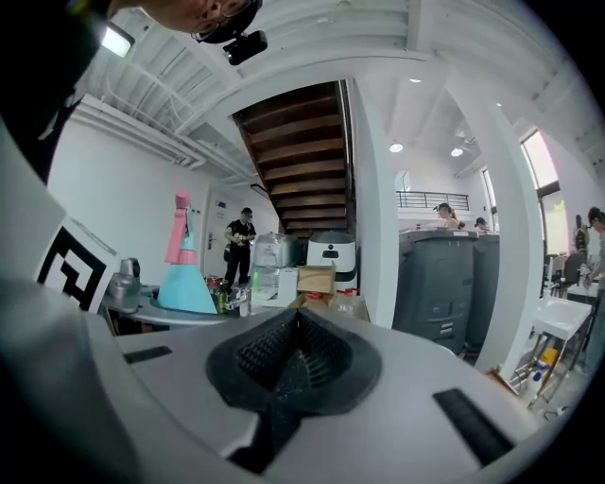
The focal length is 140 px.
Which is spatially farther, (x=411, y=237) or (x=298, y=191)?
(x=298, y=191)

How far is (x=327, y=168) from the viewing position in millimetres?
1715

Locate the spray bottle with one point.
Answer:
(184, 268)

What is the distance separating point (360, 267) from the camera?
1592mm

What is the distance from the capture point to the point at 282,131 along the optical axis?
1.444 m

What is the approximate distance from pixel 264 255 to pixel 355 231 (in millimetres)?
1605

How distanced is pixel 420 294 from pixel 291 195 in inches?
82.15

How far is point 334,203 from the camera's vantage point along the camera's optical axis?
211.8 centimetres

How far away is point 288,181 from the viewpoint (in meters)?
2.048

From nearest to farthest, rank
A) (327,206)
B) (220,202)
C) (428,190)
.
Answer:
(327,206) → (220,202) → (428,190)

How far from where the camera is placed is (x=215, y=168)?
2473mm

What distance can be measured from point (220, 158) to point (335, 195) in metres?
1.977

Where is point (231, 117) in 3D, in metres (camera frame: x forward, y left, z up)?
(1.254, 0.839, 1.421)

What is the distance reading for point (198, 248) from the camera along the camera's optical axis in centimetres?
228.8

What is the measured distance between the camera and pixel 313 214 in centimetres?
244.0

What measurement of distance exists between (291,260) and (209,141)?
2113 millimetres

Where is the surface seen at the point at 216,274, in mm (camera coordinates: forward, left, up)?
(2627, 1767, -715)
